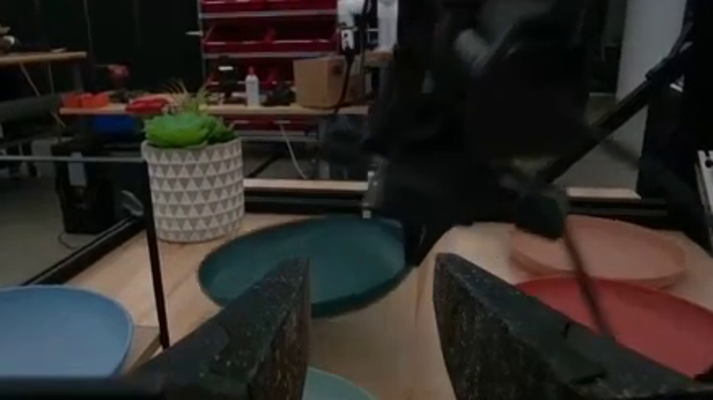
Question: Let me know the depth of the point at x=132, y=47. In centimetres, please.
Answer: 406.4 centimetres or so.

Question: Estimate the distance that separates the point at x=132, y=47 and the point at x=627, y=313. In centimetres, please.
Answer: My estimate is 431.4 centimetres.

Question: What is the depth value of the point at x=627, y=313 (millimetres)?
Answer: Estimated at 483 millimetres.

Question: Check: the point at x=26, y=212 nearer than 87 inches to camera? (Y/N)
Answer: N

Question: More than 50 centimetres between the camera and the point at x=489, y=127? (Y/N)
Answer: N

